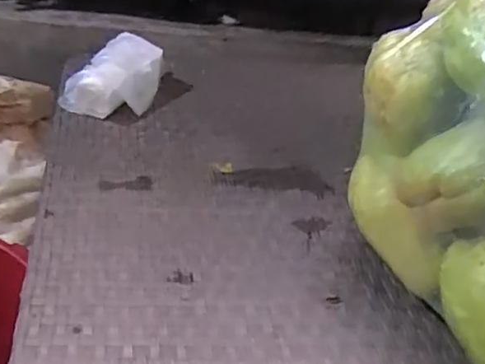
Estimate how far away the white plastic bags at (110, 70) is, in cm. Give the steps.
Opposite edges: (67, 79), (160, 79)
Physical span: about 11.4 cm
Span in the image = 160 - 67 = 93 px
Focal length: about 600 px
Depth = focal length * physical span / span in the image = 600 * 11.4 / 93 = 73.5 cm
